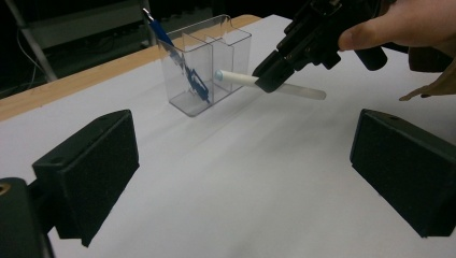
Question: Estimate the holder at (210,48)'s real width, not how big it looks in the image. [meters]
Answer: Probably around 0.13 m.

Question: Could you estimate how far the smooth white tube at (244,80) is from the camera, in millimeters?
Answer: Roughly 269 mm from the viewpoint.

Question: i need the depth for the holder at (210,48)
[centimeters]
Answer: The holder at (210,48) sits about 29 cm away.

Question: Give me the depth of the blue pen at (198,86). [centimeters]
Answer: I'd estimate 31 cm.

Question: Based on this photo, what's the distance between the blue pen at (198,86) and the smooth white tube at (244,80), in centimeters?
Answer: They're about 7 cm apart.

